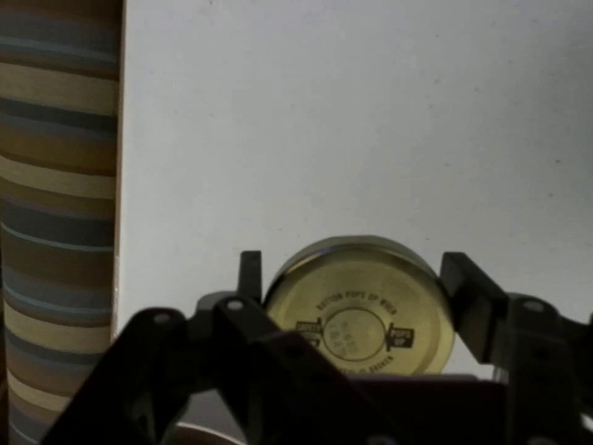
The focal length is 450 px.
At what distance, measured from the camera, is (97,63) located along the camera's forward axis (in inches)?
12.36

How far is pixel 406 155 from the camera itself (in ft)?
0.78

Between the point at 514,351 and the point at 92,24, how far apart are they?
12.73 inches

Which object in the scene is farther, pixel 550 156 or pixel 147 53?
pixel 147 53

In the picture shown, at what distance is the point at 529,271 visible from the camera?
0.24m

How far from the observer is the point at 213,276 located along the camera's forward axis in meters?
0.28

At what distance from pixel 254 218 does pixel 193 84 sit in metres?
0.08

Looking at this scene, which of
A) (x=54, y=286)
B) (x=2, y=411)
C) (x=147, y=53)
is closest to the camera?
(x=147, y=53)

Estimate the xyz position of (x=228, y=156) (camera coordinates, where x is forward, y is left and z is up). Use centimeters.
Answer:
(25.4, 3.8, 3.7)

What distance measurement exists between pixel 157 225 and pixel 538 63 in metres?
0.22

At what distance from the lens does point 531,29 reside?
0.21 meters

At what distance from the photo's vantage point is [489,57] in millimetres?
219

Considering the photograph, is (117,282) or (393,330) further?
(117,282)

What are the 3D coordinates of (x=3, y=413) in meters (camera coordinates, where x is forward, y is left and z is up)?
(0.452, 0.303, -0.198)

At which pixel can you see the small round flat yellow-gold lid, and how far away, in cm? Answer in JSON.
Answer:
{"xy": [359, 317], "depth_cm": 15.4}

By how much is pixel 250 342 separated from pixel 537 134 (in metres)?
0.19

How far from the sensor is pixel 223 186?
0.852 feet

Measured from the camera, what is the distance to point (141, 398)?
0.282 feet
